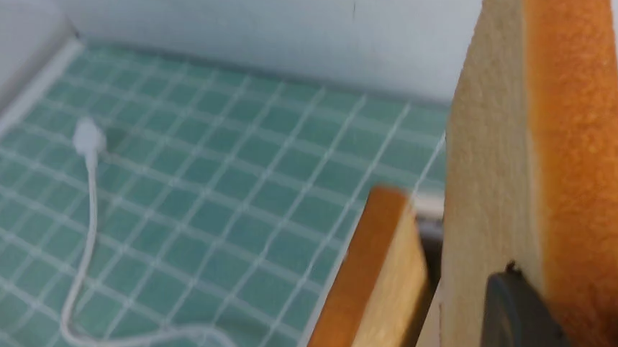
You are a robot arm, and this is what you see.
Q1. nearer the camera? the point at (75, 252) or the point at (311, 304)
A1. point at (311, 304)

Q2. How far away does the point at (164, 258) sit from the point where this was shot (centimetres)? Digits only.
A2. 58.3

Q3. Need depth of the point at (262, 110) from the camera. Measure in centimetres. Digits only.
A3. 66.8

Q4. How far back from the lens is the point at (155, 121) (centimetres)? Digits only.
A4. 70.8

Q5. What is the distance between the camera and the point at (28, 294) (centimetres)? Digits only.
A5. 59.5

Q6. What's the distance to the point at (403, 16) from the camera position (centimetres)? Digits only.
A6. 51.4

